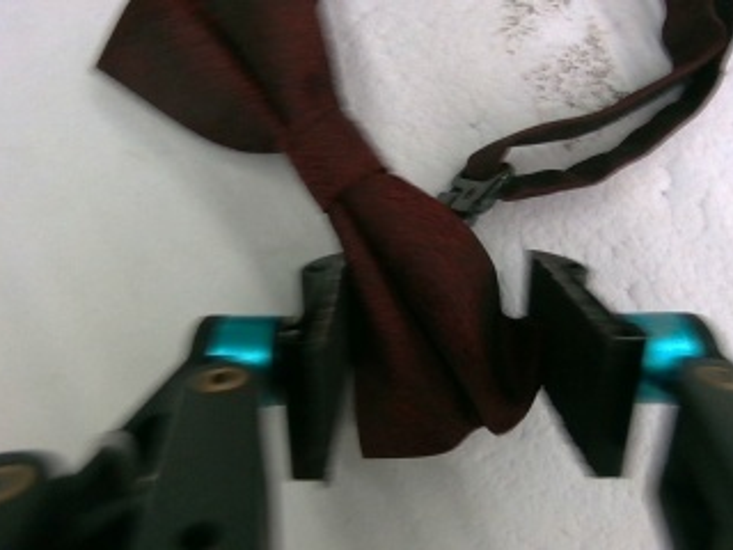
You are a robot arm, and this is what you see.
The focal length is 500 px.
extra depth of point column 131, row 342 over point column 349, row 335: 2.5 centimeters.
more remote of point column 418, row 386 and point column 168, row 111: Point column 168, row 111.
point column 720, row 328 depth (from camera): 11.4 centimeters.
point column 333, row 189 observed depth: 9.1 centimeters.
